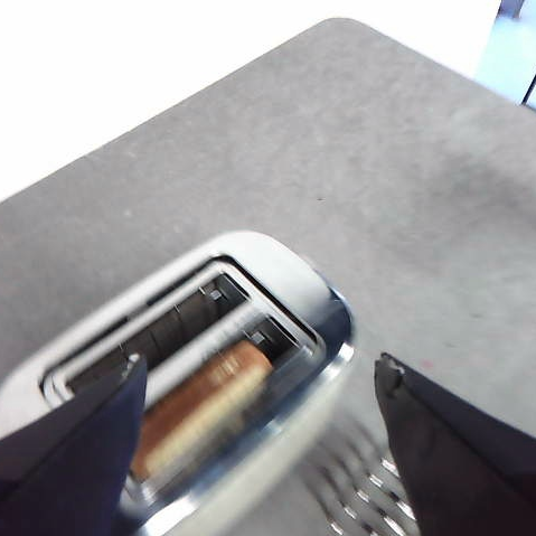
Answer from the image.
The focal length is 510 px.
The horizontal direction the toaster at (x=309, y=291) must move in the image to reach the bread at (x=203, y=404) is left.
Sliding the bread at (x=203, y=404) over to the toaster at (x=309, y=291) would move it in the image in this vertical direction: up.
